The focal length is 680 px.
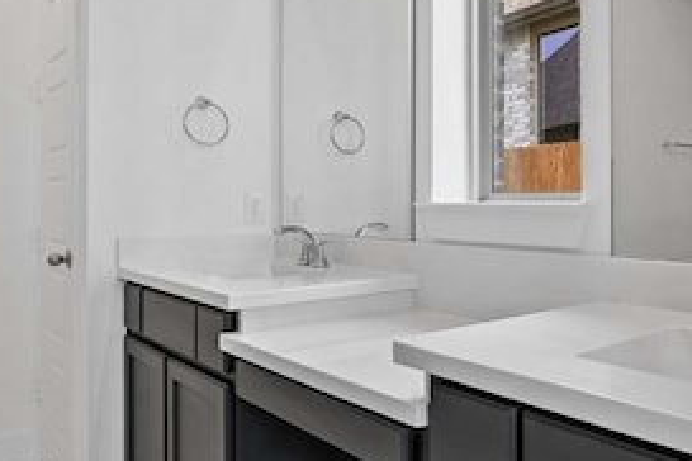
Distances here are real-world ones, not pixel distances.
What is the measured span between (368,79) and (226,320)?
0.94 m

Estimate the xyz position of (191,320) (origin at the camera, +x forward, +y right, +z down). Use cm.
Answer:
(201, -38, 24)

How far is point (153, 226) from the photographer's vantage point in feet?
8.45

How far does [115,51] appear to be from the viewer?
248cm

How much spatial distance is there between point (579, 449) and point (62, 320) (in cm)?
232

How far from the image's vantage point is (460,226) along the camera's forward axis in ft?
6.16

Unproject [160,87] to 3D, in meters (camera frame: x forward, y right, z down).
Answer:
(2.57, -0.59, -0.50)

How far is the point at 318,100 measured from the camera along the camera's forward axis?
8.48ft

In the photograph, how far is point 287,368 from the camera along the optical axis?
4.96 ft

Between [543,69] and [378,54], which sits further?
[378,54]

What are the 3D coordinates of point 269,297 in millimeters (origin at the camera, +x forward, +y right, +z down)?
(1813, -163, 163)

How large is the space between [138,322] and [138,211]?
1.25 ft

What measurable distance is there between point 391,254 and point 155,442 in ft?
2.90

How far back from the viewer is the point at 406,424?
115 cm

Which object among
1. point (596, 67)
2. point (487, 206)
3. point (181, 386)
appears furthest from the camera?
point (181, 386)

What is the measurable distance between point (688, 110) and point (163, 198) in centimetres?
184

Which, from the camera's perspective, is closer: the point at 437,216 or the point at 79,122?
the point at 437,216

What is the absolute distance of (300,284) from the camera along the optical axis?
6.48 feet

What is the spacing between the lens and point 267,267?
274 centimetres

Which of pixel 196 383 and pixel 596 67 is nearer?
pixel 596 67

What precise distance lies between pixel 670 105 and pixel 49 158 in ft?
7.63

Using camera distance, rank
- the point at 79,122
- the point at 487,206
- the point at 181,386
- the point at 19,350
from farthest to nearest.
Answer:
the point at 19,350 → the point at 79,122 → the point at 181,386 → the point at 487,206

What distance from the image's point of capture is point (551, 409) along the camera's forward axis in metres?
0.83
